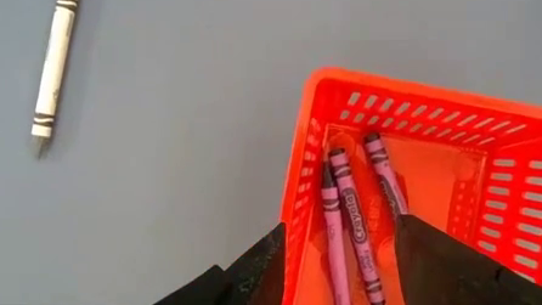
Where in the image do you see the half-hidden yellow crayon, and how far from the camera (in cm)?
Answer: I can't tell, because I don't see any half-hidden yellow crayon.
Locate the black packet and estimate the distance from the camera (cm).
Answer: This image doesn't seem to have a black packet in it.
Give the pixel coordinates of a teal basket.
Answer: I can't find the teal basket in this picture.
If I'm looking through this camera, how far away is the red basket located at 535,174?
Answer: That's 16.2 centimeters.
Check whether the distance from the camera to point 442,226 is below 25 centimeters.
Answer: Yes.
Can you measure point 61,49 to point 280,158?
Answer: Approximately 12.4 centimeters.
